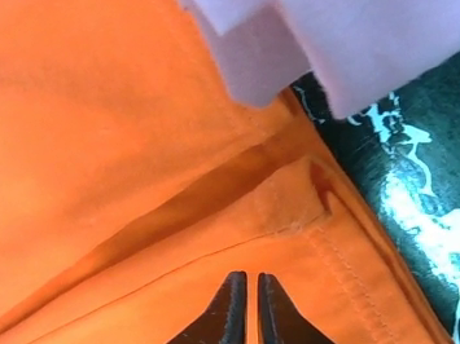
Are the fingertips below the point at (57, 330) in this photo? no
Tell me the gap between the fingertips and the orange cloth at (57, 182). 89 millimetres
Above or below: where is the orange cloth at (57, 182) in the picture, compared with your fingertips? above
